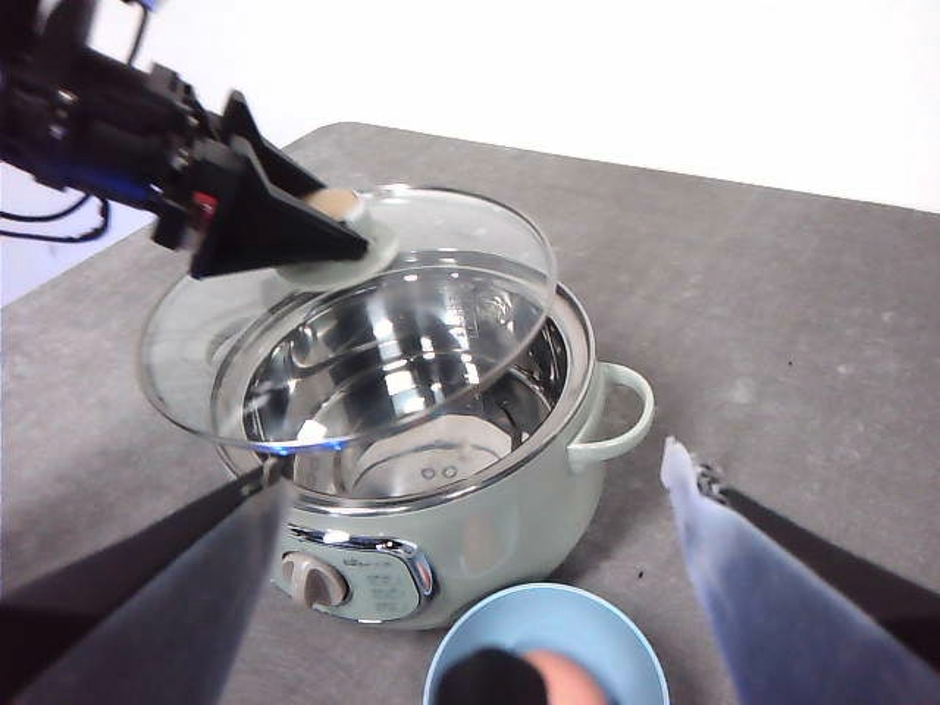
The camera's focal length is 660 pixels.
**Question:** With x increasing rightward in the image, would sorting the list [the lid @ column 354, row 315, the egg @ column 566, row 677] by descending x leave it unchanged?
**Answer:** No.

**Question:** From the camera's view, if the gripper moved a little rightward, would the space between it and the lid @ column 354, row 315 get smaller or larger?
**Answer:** Larger.

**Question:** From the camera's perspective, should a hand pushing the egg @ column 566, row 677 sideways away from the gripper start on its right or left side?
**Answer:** Left.

